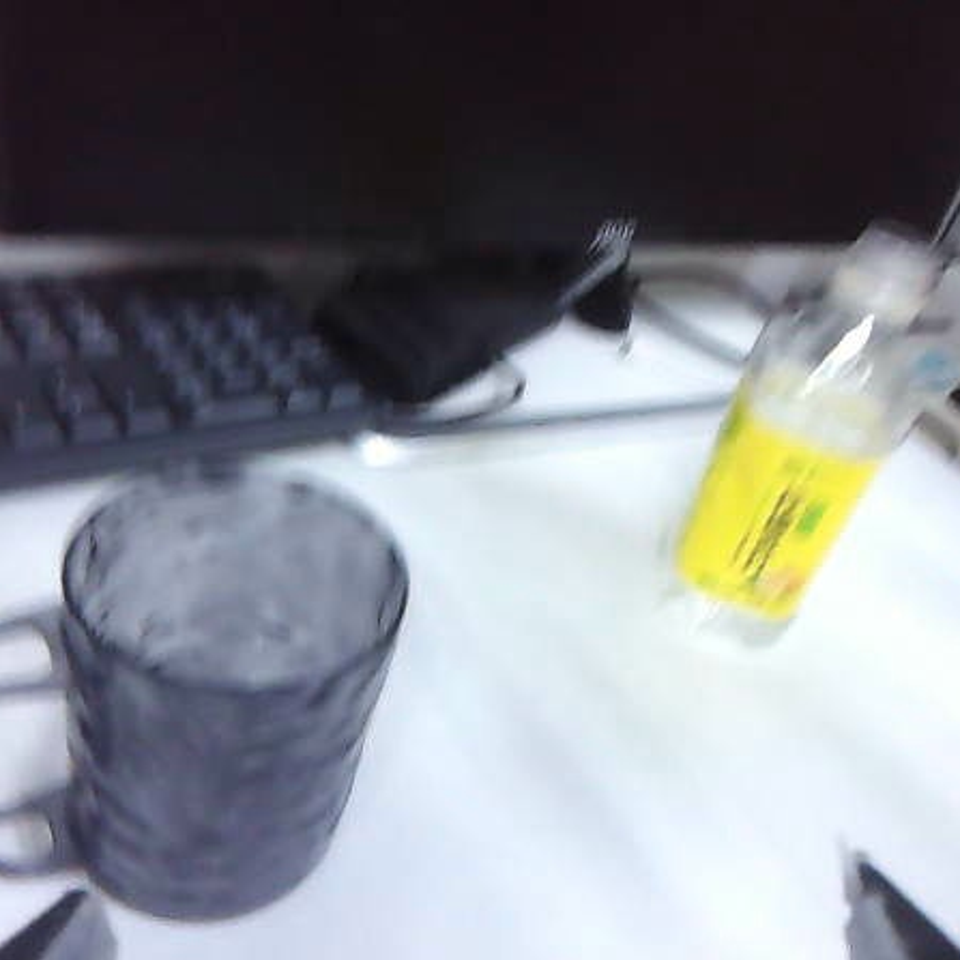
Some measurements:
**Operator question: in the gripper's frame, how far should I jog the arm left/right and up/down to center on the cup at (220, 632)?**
0.074 m to the left, then 0.057 m down

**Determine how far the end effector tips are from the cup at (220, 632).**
About 0.156 m

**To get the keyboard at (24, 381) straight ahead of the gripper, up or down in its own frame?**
Down

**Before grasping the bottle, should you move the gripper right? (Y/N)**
Y

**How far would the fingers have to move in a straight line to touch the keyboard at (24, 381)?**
About 0.339 m

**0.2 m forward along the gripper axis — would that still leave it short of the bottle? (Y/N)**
Y

